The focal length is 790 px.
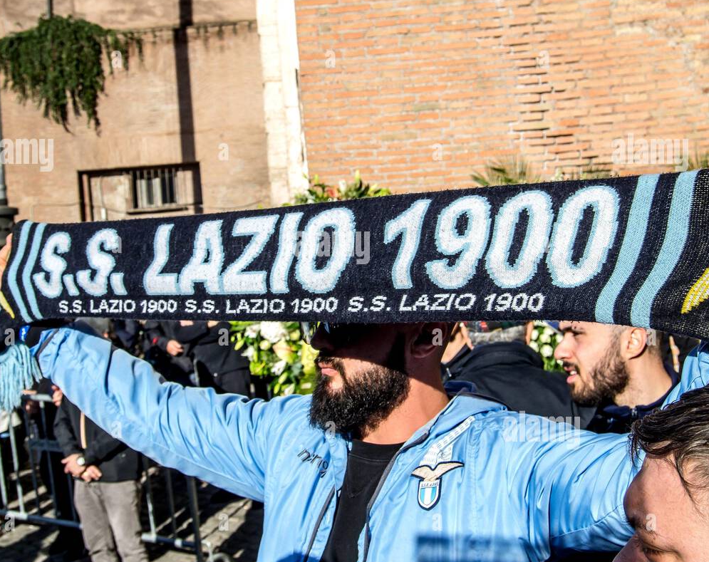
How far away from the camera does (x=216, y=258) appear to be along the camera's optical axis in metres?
2.14

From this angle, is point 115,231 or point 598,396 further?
point 598,396

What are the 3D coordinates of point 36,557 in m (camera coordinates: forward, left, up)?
(6.01, 2.45, -2.14)

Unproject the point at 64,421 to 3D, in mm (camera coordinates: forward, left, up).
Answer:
(5387, 2008, -972)

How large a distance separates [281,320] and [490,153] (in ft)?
25.9

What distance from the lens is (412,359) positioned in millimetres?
2355

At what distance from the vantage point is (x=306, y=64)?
945 cm

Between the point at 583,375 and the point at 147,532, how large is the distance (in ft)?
13.4

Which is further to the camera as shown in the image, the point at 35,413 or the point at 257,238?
the point at 35,413

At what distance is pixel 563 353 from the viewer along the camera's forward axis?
3.52 m

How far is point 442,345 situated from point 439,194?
0.63m

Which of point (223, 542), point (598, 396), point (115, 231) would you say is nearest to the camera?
point (115, 231)

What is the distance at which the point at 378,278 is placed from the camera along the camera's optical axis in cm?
189

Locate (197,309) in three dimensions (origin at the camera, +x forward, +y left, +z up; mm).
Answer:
(2151, 431, -78)

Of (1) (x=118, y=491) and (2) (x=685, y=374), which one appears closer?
(2) (x=685, y=374)

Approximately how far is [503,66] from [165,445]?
26.1ft

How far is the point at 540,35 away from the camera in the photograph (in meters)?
9.44

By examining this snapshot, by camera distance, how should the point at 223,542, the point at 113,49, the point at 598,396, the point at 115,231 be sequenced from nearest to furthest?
1. the point at 115,231
2. the point at 598,396
3. the point at 223,542
4. the point at 113,49

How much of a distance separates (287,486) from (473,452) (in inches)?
21.7

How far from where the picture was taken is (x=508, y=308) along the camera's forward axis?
1748 mm

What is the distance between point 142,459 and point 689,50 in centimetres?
783

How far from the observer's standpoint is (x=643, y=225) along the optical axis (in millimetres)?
1664

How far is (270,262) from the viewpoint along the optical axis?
6.73ft
